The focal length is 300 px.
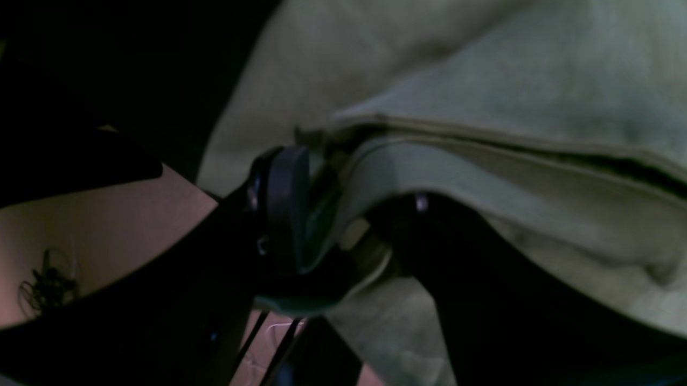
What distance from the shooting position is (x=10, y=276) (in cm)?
135.7

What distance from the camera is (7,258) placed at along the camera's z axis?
52.31 inches

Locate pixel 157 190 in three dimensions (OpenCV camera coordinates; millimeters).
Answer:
(-651, -10, 1030)

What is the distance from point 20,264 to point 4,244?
0.117m

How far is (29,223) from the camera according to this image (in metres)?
1.229

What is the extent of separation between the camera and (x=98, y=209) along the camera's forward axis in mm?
1115

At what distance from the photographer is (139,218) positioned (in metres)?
1.078

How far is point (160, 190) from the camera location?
3.369ft

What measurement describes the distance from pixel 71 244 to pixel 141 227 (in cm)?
39.5

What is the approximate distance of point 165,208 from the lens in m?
1.037

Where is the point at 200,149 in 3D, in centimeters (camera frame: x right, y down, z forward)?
(-8.5, -2.6, 17.5)

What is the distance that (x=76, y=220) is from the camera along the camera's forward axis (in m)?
1.157

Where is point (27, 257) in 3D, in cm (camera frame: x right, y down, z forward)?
(-140.3, 28.7, 128.8)

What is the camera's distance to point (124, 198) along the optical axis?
1074mm

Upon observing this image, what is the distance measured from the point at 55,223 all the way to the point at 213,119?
151.5 centimetres
